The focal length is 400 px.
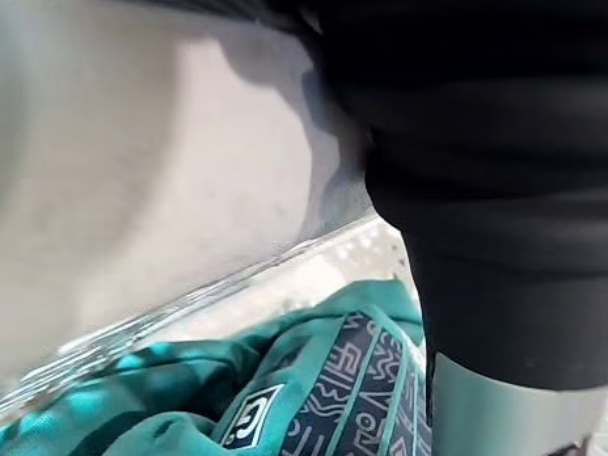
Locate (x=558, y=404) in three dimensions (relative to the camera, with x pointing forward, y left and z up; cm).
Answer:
(6.3, -4.0, -2.8)

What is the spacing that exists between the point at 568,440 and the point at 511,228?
4.2 centimetres

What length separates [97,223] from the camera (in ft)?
0.166

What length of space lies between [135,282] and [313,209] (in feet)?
0.107

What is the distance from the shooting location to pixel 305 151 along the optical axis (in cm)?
6.5

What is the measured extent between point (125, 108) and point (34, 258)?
0.021m

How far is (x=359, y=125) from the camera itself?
0.067 meters

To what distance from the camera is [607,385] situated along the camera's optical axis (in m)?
0.065

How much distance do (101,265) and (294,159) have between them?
3.3cm

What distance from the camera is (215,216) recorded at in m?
0.060

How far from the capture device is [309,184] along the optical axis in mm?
68

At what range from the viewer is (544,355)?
0.060 meters

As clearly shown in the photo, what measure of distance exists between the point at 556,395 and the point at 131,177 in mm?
71

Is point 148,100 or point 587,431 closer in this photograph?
point 148,100

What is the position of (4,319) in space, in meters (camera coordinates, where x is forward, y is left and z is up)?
(0.045, 0.036, -0.011)

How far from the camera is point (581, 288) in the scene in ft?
0.185

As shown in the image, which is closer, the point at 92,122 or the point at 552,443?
the point at 92,122

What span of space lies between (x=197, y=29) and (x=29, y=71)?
0.019 metres

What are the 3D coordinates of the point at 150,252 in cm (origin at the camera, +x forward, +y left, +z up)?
(5.5, 2.2, -0.3)

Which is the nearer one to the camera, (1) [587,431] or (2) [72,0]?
(2) [72,0]

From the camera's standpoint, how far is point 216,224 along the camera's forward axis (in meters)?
0.060
